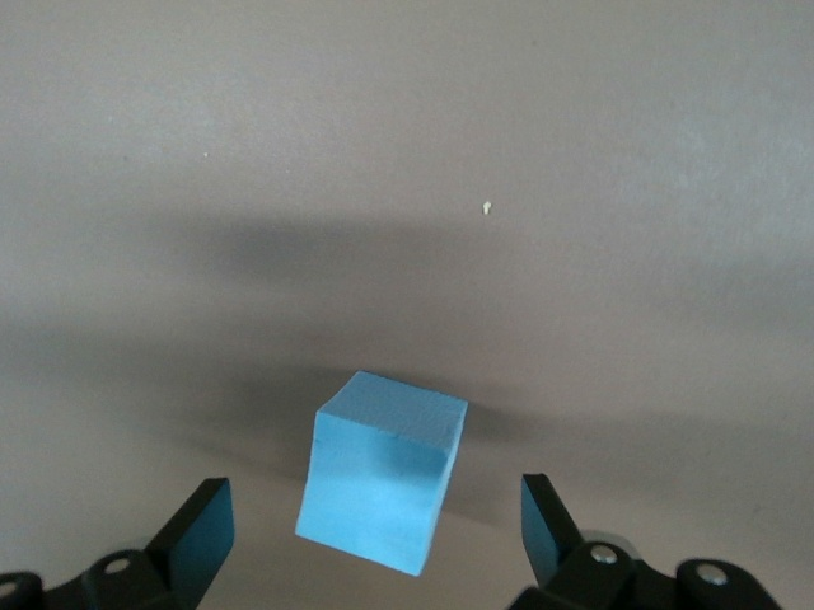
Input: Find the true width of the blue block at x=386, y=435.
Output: around 6 centimetres
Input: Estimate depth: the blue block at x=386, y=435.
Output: around 20 centimetres
